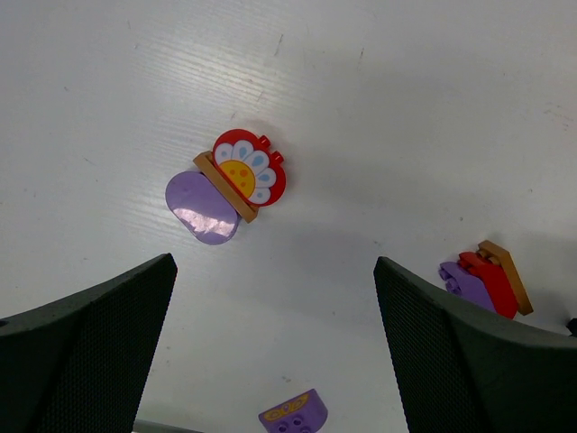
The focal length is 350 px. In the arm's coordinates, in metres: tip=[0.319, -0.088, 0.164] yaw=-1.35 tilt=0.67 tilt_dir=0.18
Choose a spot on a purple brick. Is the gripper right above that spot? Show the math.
Purple brick: pixel (303, 414)
Where the gripper would land: (275, 201)
Offset right in the image ≈ 0.028 m
Offset up in the image ≈ -0.204 m
Image right, in the arm's axes = (cos(yaw), sin(yaw)) = (cos(-1.35), sin(-1.35)) = (0.219, -0.976)
Image up, in the arm's axes = (-sin(yaw), cos(yaw)) = (0.976, 0.219)
Move = offset right × image right + offset up × image up = 0.028 × (0.219, -0.976) + (-0.204) × (0.976, 0.219) = (-0.193, -0.072) m
Goal = tip + move = (0.319, -0.088) + (-0.193, -0.072) = (0.126, -0.160) m
Length of the move = √((-0.193)² + (-0.072)²) = 0.206 m
Lined up (within 0.02 m)? 0.206 ≥ 0.02, so no
